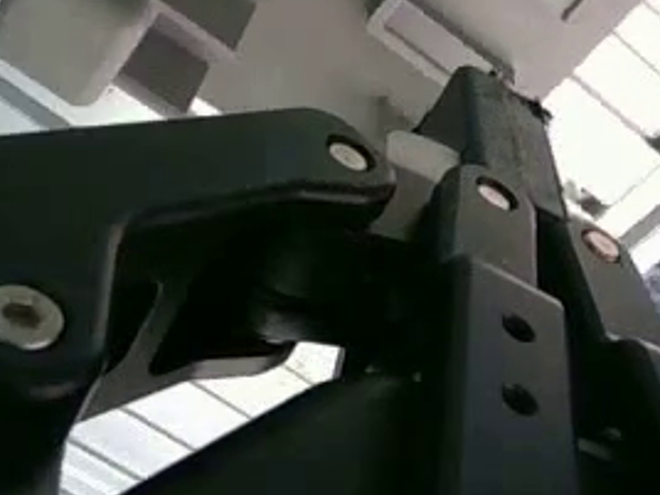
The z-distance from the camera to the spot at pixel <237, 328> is 0.111 m.
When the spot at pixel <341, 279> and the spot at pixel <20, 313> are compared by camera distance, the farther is the spot at pixel <341, 279>.
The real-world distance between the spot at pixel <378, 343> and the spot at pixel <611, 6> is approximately 0.269 m.
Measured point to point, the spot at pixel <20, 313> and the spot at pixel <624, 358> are 0.060 m apart.
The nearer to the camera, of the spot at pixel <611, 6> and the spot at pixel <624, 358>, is the spot at pixel <624, 358>.
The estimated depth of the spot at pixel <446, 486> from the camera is 0.072 m.
